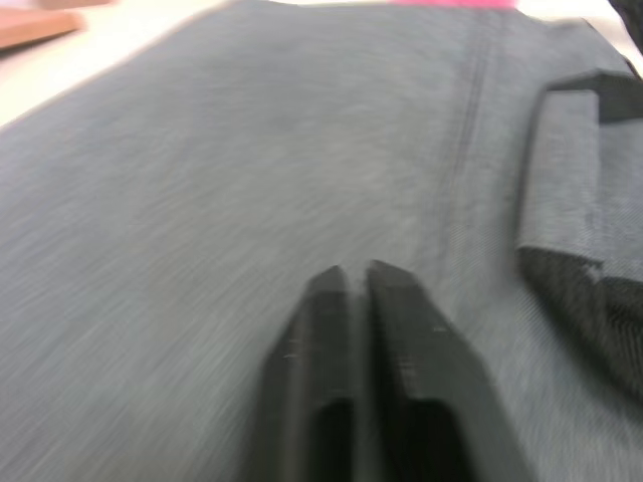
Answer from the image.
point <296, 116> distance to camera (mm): 152
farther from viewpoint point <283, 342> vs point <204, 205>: point <204, 205>
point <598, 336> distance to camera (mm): 82
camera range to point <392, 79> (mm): 170
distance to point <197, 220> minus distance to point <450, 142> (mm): -24
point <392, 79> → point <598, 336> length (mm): 129
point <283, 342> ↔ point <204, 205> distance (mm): 64
